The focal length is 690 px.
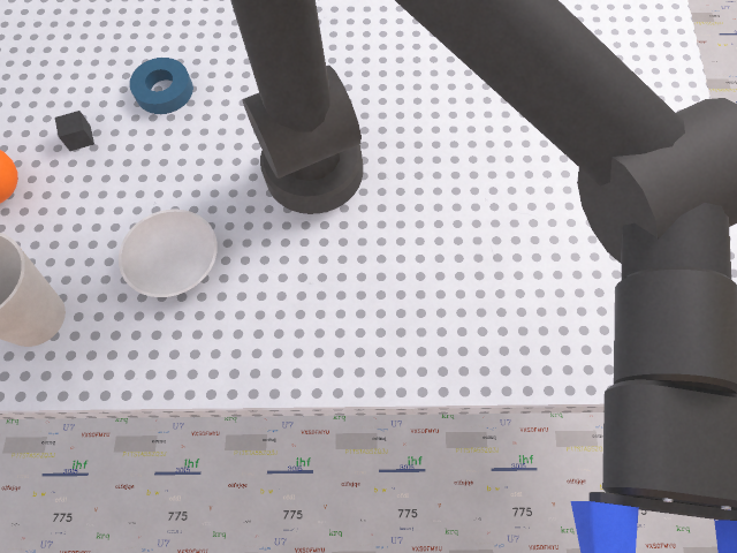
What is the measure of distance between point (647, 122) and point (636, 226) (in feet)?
0.204

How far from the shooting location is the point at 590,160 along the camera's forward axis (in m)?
0.416

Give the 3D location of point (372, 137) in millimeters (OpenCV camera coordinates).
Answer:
(5, -159, 791)

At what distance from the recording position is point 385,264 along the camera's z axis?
0.725 metres

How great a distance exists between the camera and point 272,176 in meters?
0.736

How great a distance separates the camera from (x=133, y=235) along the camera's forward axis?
73.8cm

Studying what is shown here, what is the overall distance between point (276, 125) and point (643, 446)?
0.436 meters

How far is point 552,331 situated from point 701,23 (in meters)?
1.458

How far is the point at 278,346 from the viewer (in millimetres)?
696

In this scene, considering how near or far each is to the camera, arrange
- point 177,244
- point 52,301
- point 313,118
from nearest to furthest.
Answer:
point 313,118 < point 52,301 < point 177,244

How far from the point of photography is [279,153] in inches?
25.76

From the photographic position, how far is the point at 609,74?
1.295 ft

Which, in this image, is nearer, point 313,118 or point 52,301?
point 313,118

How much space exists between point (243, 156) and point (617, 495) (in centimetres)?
56.9

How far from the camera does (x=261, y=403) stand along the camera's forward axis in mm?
673

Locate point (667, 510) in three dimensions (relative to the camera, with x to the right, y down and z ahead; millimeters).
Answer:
(162, 127, 363)
